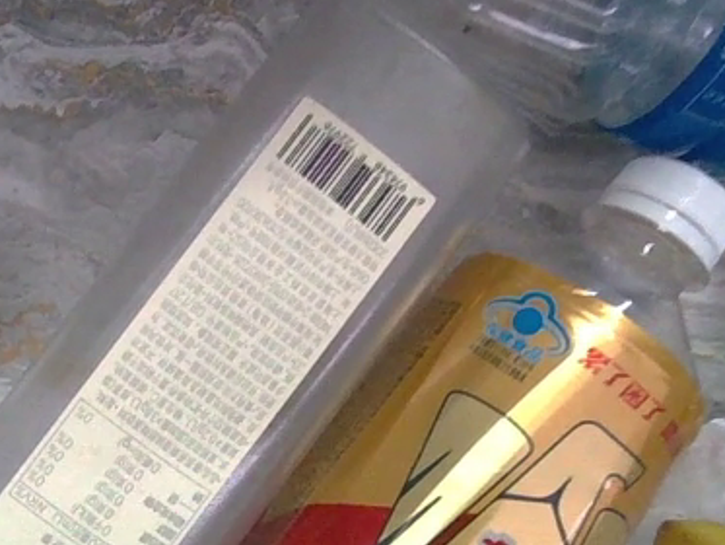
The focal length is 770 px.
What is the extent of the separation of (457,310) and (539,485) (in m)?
0.039

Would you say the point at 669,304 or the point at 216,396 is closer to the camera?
the point at 216,396

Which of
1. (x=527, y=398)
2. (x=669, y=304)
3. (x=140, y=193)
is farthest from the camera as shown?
(x=669, y=304)

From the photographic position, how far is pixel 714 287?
23.3 cm

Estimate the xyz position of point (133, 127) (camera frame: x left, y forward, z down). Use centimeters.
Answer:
(6.0, 19.4, -3.8)

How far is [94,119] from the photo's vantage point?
0.628 ft

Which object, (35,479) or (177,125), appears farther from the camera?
(177,125)

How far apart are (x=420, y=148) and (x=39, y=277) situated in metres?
0.104

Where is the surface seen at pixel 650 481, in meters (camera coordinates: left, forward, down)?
(-0.058, 0.161, 0.043)

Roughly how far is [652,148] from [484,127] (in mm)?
57

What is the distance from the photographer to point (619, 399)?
0.157m

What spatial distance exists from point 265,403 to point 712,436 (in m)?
0.116

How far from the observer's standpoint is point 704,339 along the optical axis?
0.233 metres

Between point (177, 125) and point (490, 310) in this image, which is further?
point (177, 125)

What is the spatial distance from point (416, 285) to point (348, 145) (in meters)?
0.031

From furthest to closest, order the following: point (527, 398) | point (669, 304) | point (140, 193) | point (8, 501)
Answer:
point (669, 304) > point (140, 193) > point (527, 398) > point (8, 501)

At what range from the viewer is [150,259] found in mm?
142

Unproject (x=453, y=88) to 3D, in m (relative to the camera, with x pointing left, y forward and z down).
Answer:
(-0.018, 0.155, -0.037)

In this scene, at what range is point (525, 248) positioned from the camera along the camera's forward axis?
22.0 centimetres

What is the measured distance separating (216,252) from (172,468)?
0.137 feet

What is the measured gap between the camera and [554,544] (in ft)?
0.502

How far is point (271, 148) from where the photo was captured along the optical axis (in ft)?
0.474

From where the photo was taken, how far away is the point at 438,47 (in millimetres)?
156
